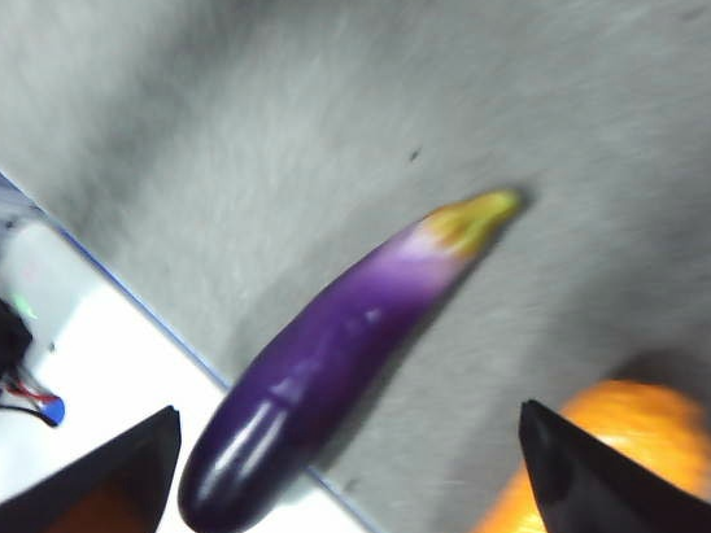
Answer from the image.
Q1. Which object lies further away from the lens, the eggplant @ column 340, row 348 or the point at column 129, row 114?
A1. the point at column 129, row 114

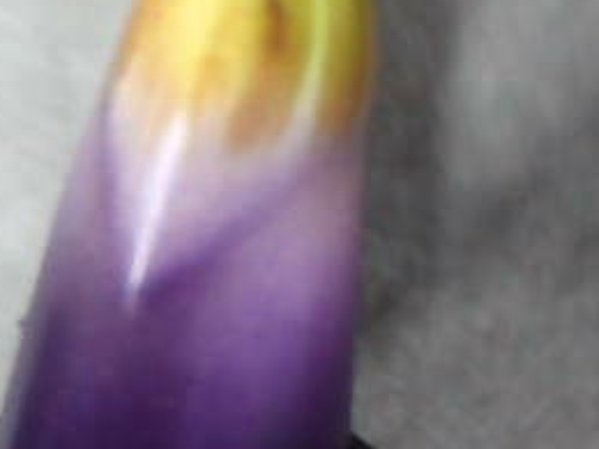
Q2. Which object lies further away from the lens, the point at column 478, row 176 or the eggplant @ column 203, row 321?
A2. the point at column 478, row 176

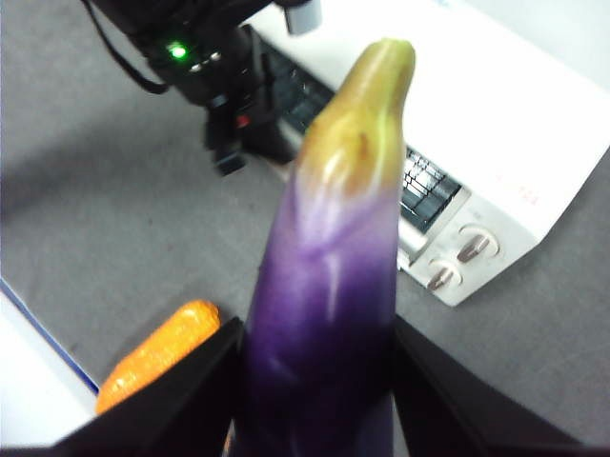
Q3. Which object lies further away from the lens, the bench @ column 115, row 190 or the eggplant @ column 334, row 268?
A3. the bench

